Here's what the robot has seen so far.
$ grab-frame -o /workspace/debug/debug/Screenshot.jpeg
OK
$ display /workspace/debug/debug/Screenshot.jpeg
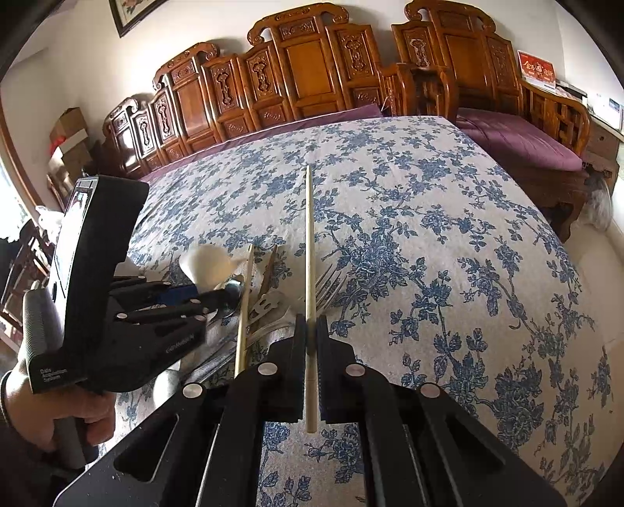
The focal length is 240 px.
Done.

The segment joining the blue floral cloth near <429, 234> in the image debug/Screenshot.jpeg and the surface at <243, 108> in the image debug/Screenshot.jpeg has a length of 125 cm.
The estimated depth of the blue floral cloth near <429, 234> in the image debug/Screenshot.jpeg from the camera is 22 cm.
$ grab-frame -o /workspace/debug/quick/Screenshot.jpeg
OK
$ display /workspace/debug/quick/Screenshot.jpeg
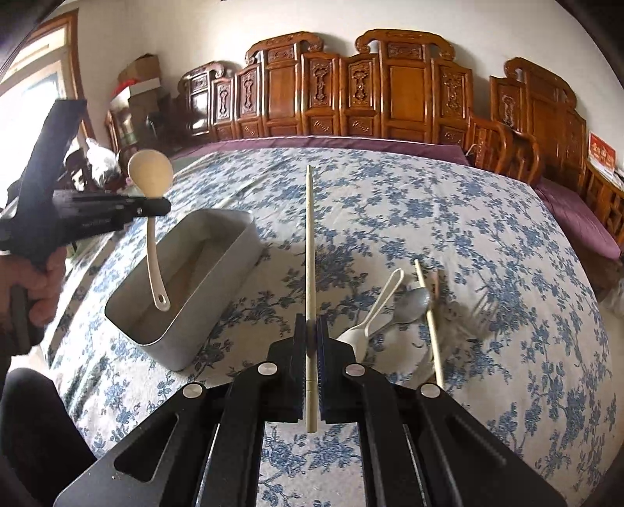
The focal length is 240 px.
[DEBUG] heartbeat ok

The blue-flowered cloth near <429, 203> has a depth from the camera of 37 cm.
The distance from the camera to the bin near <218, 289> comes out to 24 cm.
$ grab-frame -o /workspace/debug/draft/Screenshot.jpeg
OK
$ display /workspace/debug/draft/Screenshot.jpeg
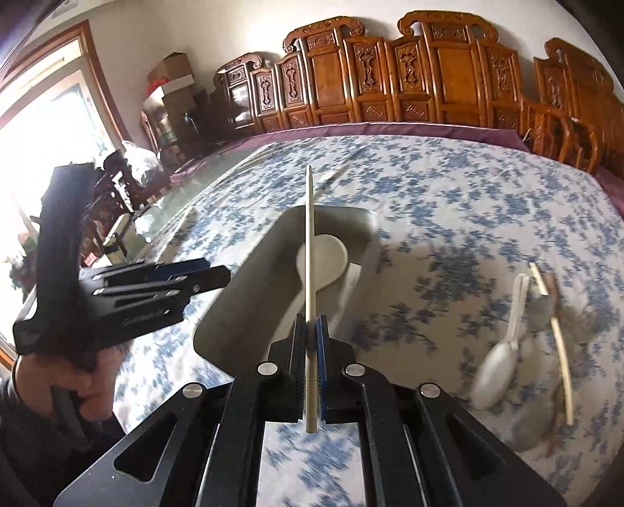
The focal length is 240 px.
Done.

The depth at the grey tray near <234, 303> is 24 cm.
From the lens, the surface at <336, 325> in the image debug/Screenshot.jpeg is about 18 cm away.
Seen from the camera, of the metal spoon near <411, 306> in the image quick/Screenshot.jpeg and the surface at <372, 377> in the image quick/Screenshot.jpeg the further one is the metal spoon near <411, 306> in the image quick/Screenshot.jpeg.
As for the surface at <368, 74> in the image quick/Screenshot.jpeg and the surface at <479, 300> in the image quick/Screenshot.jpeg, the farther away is the surface at <368, 74> in the image quick/Screenshot.jpeg.
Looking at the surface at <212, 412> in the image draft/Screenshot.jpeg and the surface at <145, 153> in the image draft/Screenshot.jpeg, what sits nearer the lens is the surface at <212, 412> in the image draft/Screenshot.jpeg.
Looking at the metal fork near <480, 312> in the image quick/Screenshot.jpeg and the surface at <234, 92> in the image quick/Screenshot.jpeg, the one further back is the surface at <234, 92> in the image quick/Screenshot.jpeg.
